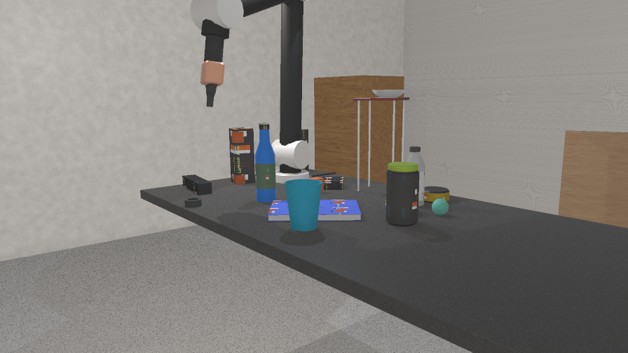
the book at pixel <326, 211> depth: 1.19 m
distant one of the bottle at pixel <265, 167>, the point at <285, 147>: The point at <285, 147>
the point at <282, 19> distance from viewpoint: 1.60 m
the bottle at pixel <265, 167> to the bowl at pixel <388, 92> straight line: 0.44 m
